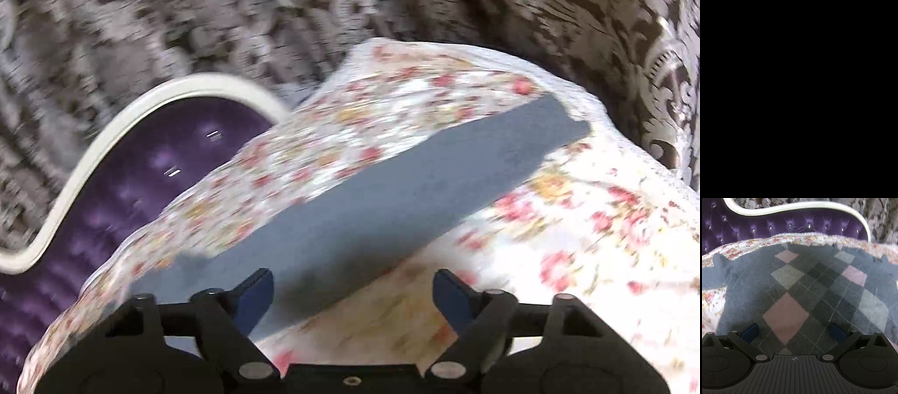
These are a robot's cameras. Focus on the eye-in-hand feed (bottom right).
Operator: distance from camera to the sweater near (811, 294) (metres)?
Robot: around 0.172 metres
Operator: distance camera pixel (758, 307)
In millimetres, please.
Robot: around 155 millimetres
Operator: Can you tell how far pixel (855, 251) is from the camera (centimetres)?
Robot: around 31.5 centimetres
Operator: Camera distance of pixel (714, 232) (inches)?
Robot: around 14.9 inches
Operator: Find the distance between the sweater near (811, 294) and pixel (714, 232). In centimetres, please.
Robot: around 59.5 centimetres
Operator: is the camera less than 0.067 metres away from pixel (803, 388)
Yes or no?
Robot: yes
